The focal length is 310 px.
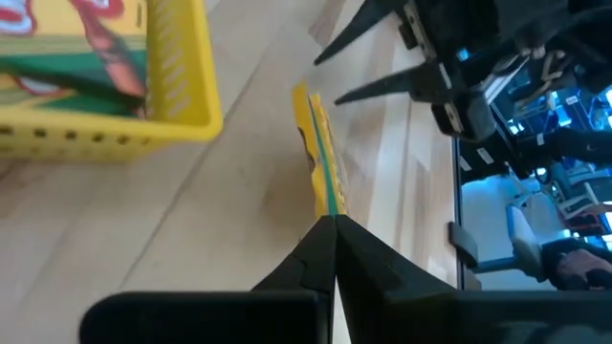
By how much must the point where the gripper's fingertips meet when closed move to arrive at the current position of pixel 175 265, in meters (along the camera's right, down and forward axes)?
(-0.068, 0.020, 0.025)

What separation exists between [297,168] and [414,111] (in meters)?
0.228

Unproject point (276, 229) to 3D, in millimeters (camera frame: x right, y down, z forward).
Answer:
(-18, 31, 178)

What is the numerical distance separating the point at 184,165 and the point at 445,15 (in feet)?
0.633

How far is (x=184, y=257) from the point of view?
0.139 m

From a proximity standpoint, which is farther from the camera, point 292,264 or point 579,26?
point 579,26

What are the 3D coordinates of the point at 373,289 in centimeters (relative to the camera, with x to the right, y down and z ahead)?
(1.3, 2.3, 6.3)

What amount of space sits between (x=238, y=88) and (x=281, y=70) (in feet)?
0.158

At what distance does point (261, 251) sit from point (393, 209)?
14.4 centimetres

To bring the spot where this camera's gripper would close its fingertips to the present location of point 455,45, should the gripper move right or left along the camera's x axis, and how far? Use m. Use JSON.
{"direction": "right", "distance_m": 0.092}

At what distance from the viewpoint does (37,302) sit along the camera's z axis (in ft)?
0.335

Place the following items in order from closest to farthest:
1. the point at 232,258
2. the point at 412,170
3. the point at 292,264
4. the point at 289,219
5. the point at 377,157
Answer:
the point at 292,264 → the point at 232,258 → the point at 289,219 → the point at 377,157 → the point at 412,170

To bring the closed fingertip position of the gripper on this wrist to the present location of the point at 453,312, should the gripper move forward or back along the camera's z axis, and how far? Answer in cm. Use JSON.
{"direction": "back", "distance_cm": 7.4}

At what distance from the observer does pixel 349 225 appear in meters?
0.096

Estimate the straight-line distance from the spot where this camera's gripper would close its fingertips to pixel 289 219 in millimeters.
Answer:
81

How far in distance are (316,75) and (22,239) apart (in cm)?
21.3

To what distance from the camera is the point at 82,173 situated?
0.402 feet

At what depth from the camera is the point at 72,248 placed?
0.369 feet

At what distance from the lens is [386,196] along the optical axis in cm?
27.0

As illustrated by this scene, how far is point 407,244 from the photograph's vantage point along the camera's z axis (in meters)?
0.269

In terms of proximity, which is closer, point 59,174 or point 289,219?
point 59,174

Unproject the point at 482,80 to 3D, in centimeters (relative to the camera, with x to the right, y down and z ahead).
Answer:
(12.4, -6.7, 21.9)

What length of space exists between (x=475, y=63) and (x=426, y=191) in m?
0.148

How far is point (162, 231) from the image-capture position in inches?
5.35

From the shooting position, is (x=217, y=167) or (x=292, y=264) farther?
(x=217, y=167)

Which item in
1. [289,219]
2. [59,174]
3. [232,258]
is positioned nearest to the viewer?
[59,174]

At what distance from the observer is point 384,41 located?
0.380m
